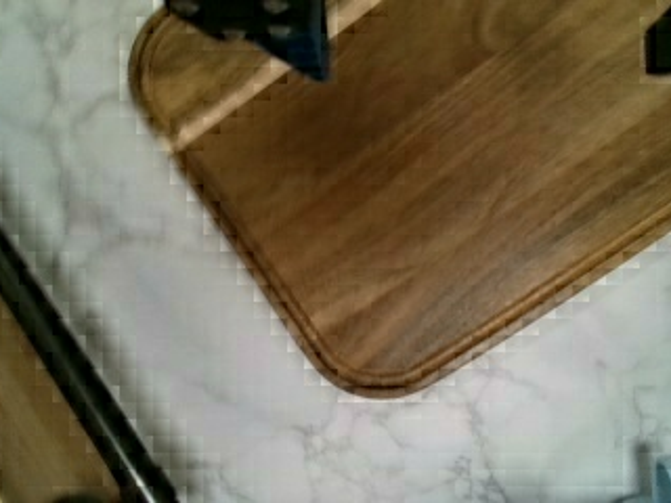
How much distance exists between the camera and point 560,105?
15.70 inches

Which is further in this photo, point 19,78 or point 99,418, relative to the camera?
point 19,78

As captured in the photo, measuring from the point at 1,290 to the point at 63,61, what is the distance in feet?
0.59

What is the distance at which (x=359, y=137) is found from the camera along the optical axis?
416mm

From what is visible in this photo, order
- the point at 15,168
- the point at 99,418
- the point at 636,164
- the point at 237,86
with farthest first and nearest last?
the point at 15,168, the point at 237,86, the point at 636,164, the point at 99,418

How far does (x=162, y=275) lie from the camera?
0.45 meters

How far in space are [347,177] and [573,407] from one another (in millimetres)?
204

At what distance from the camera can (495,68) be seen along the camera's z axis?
1.329 ft

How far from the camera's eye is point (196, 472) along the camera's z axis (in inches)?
17.20

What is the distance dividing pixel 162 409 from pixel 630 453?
0.995 ft

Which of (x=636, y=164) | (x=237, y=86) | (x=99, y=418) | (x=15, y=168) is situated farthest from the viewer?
(x=15, y=168)

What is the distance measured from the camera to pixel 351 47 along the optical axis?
0.42 meters

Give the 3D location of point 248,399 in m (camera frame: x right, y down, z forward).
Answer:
(-0.058, 0.098, 0.433)

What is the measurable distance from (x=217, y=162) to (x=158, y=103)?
60 mm

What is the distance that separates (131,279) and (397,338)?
0.19 m

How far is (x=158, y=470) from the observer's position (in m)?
0.35

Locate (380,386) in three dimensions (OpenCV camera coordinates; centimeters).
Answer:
(2.8, 8.5, 40.6)

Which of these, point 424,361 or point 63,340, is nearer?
point 63,340

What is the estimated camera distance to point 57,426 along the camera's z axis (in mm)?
400

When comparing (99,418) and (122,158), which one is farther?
(122,158)

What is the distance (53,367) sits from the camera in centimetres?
35.9

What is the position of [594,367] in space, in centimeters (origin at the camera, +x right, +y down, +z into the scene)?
(16.2, 7.3, 40.2)

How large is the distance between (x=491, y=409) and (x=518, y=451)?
0.101 feet
